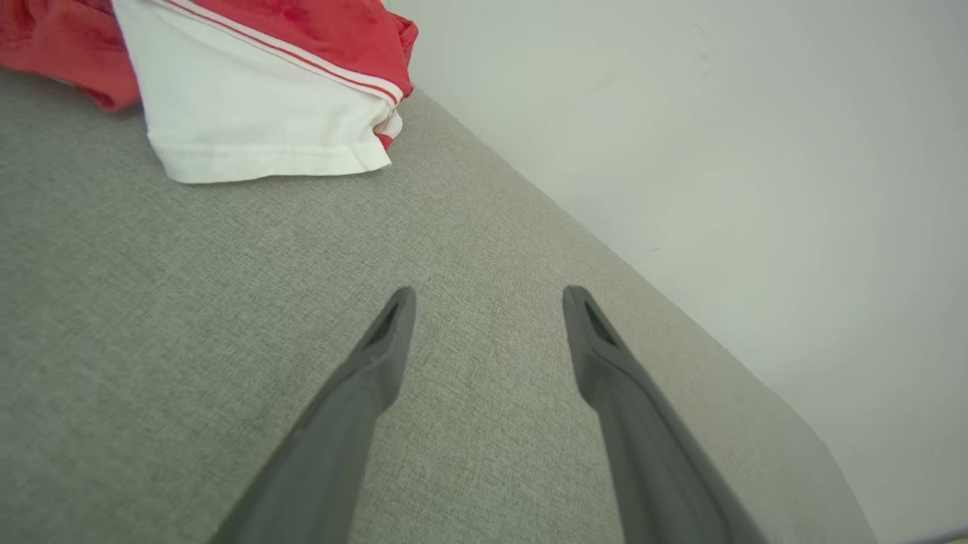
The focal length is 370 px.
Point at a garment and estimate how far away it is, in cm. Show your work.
Pixel: (270, 103)
Edges: (141, 91), (410, 91)
Apparent size = 410 - 141 = 269 px
True size: about 14.1 cm
Distance from the camera = focal length * true size / apparent size = 370 * 14.1 / 269 = 19.4 cm
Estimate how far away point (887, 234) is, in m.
0.532
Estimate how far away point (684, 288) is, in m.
0.645
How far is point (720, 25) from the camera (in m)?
0.454
